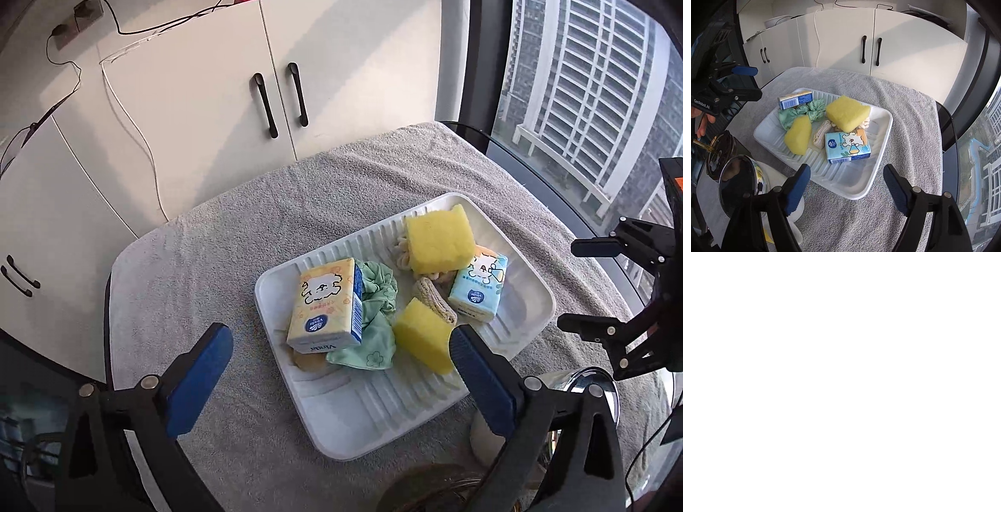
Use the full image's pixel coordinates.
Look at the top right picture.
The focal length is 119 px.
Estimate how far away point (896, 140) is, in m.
0.235
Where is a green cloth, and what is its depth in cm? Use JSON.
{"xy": [803, 112], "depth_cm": 23.9}
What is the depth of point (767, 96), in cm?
35.8
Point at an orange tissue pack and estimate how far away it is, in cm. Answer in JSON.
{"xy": [795, 100], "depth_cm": 22.5}
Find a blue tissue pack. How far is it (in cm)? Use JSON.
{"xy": [848, 147], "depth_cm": 19.9}
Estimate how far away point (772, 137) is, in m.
0.244
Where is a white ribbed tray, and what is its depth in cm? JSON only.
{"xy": [882, 140], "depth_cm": 20.8}
